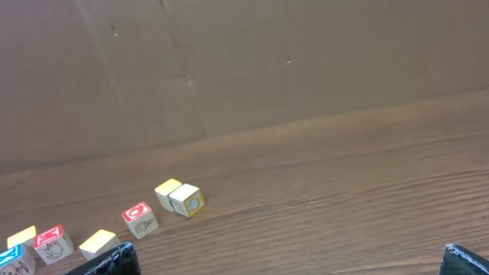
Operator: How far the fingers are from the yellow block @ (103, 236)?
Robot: About 35.4 centimetres.
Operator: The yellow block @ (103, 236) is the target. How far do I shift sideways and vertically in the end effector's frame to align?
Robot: Left 21.9 centimetres and down 17.6 centimetres.
